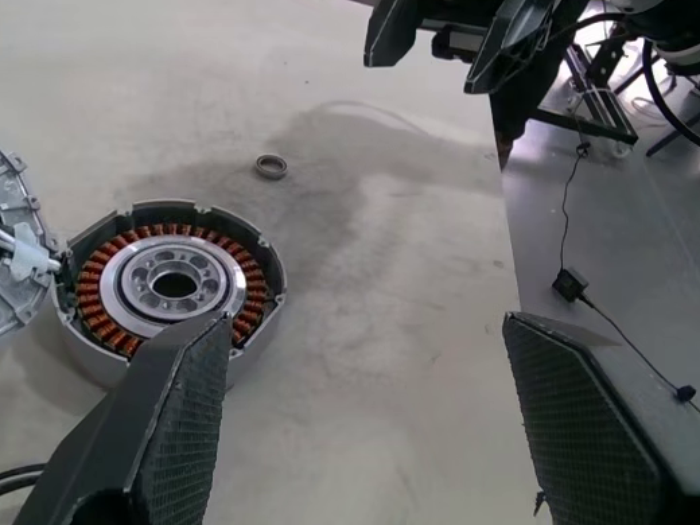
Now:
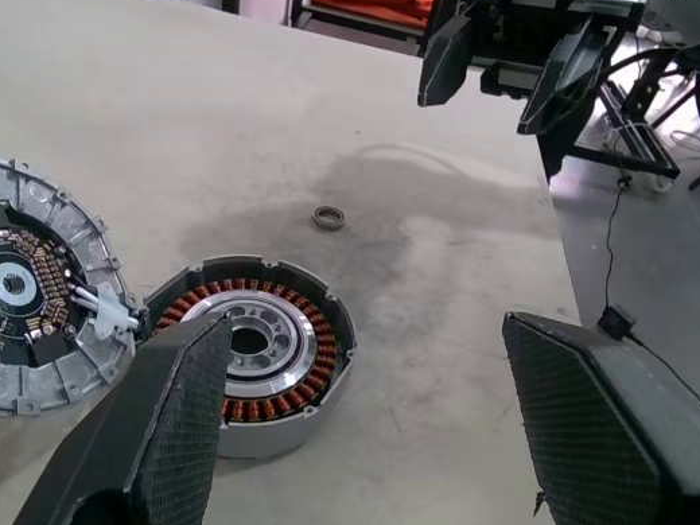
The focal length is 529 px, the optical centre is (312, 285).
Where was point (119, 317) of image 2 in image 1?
[38, 258]
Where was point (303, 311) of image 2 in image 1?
[235, 257]
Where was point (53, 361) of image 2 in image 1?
out of view
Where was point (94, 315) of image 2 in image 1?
[10, 256]
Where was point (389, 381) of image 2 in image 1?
[322, 328]
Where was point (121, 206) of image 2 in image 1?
[53, 150]
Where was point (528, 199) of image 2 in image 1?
[475, 154]
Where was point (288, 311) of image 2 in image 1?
[220, 257]
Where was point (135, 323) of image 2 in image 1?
[56, 265]
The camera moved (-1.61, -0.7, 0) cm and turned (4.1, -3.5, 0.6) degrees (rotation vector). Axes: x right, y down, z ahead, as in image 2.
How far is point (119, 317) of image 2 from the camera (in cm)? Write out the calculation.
Same point in image 1: (38, 258)
Lens distortion: small
Without the rotation = (38, 258) rotated by (-4.1, 3.5, -0.6) degrees = (78, 299)
Disparity in x = 78 - 119 = -41 px
Pixels from centre = 78 - 312 = -234 px
Depth = (focal length * move right - pixels from centre * move ahead) / disparity = (529 * (-1.61) - (-234) * 0) / (-41) = (-851.69 - 0) / (-41) = -851.69 / (-41) = 20.8 cm
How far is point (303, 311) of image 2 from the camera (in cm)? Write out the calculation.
Same point in image 1: (235, 257)
Lens distortion: small
Without the rotation = (235, 257) rotated by (-4.1, 3.5, -0.6) degrees = (268, 296)
Disparity in x = 268 - 303 = -35 px
Pixels from centre = 268 - 312 = -44 px
Depth = (focal length * move right - pixels from centre * move ahead) / disparity = (529 * (-1.61) - (-44) * 0) / (-35) = (-851.69 - 0) / (-35) = -851.69 / (-35) = 24.3 cm
